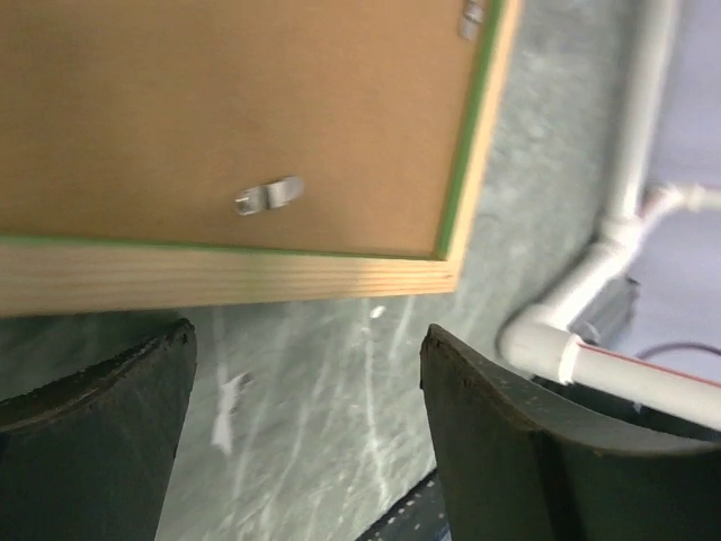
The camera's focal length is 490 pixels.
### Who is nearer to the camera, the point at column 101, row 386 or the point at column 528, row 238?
the point at column 101, row 386

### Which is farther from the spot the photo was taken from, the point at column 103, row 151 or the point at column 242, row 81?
the point at column 242, row 81

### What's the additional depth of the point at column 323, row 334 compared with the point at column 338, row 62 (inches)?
1.8 inches

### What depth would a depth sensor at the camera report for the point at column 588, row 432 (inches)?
2.8 inches

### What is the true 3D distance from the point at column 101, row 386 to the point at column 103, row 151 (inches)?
2.1 inches

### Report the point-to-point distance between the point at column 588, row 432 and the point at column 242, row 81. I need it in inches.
4.5 inches

